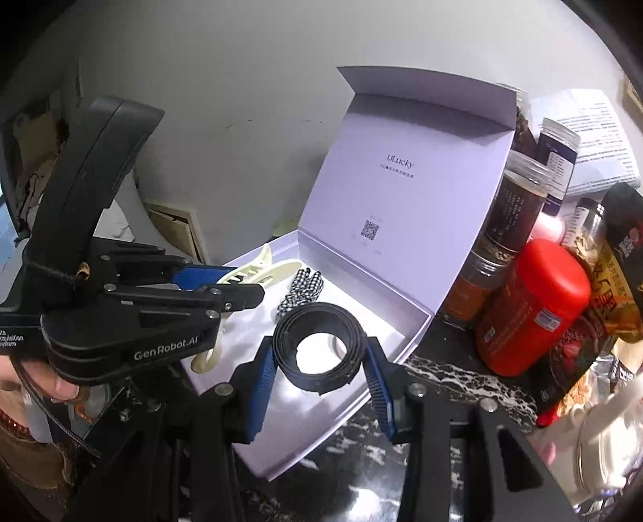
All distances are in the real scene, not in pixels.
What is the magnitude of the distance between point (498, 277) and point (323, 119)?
0.38 metres

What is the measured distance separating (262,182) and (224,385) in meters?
0.54

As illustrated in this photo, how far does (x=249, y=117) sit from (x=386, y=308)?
47.7 cm

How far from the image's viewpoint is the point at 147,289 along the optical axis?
96 mm

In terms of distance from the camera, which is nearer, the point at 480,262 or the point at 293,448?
the point at 293,448

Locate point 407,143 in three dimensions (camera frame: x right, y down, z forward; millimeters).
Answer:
(101, -154, 241)

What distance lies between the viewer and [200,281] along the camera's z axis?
6.35 inches

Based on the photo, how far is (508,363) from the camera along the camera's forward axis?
215mm

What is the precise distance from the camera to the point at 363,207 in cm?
28.3

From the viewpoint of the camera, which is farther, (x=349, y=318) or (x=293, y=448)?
(x=293, y=448)

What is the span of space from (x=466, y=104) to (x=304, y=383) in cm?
29.3

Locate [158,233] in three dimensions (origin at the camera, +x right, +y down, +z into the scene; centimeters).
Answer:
(-58.9, -16.4, 75.9)

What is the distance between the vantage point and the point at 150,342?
0.07 meters

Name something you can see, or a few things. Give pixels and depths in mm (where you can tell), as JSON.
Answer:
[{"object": "red canister", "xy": [531, 309], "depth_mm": 174}, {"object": "checked hair tie", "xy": [302, 291]}, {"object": "coiled black belt", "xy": [318, 345], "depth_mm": 276}, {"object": "dark marbled bench", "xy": [450, 386], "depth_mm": 233}, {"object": "box", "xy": [342, 410]}]

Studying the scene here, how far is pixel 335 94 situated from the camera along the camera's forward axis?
1.119 ft

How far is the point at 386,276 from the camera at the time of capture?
0.27 meters

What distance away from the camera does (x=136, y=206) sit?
66.9 cm

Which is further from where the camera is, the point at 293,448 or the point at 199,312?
the point at 293,448
